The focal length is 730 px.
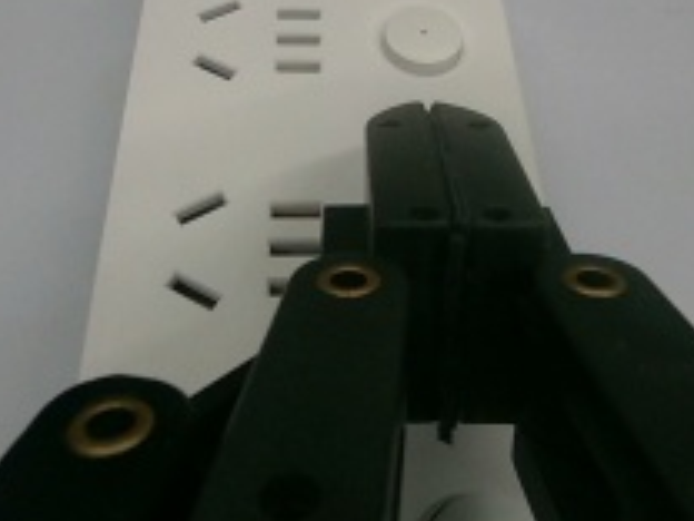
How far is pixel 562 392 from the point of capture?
71 mm

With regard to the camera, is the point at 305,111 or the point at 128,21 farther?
the point at 128,21

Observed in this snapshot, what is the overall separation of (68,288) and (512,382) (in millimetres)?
89

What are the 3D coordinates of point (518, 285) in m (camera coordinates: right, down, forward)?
(0.019, 0.003, 0.080)

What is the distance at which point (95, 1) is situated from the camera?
0.173 metres

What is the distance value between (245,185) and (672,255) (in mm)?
92

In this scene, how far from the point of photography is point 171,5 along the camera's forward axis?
12.9 centimetres

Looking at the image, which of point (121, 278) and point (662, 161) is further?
point (662, 161)

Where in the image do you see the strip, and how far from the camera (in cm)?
(221, 105), 11.9 cm

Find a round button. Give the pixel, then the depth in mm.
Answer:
[425, 38], 125 mm

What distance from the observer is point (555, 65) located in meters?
0.173

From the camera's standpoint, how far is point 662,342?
0.067 m

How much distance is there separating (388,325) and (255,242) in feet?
0.140

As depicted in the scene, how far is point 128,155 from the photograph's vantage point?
114 millimetres

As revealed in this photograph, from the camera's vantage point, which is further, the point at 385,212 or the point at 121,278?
the point at 121,278

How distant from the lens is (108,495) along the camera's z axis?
0.184 ft

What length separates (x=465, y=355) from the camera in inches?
3.28

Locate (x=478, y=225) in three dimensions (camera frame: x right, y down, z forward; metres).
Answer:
(0.014, -0.004, 0.078)
